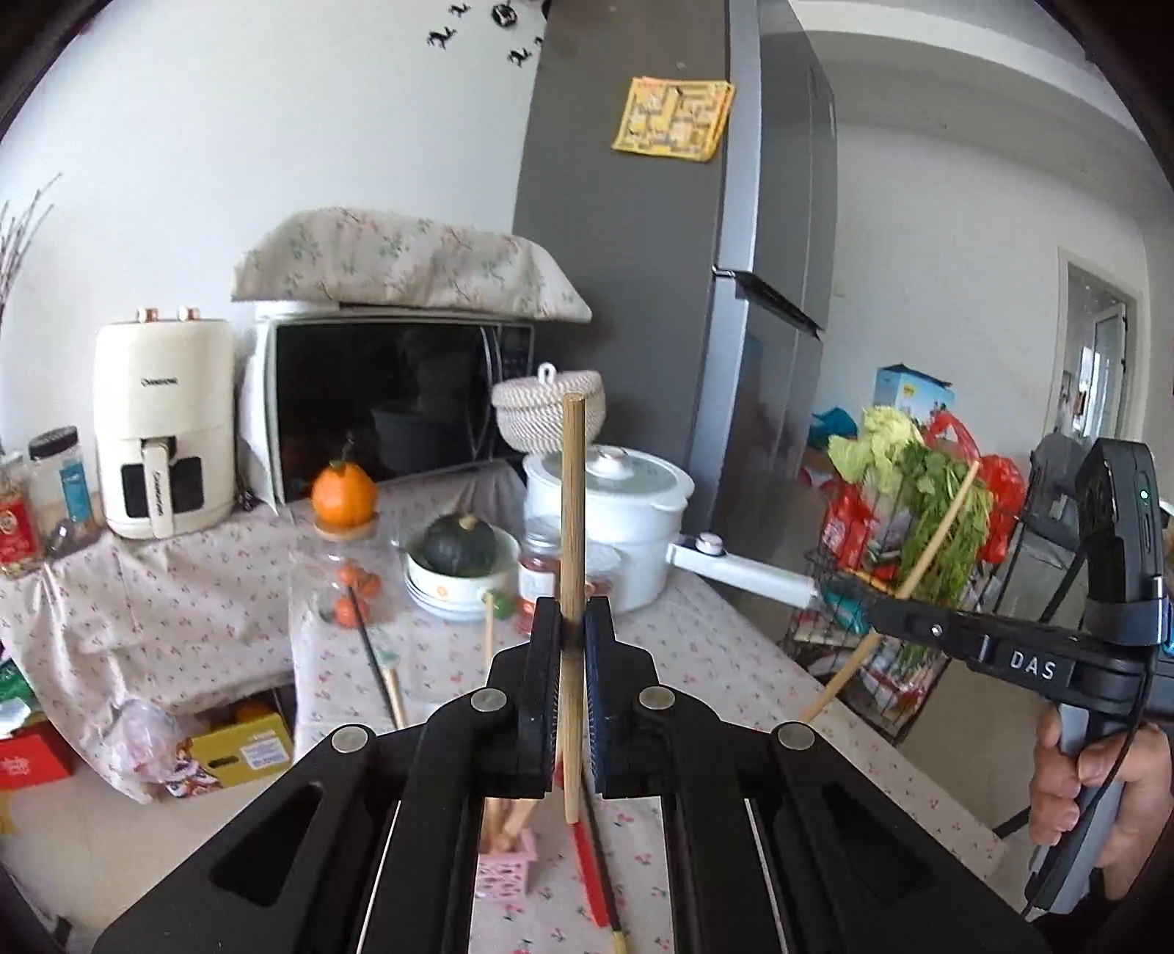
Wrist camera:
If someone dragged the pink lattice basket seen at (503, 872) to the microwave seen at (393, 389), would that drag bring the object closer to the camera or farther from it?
Farther.
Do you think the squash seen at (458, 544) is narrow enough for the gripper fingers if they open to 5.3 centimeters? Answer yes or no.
No.
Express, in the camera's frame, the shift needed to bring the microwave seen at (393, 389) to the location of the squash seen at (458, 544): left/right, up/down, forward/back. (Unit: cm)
11.8 centimeters right, 21.7 centimeters down, 5.3 centimeters back.
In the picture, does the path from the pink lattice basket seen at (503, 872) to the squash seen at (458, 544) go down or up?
Up.
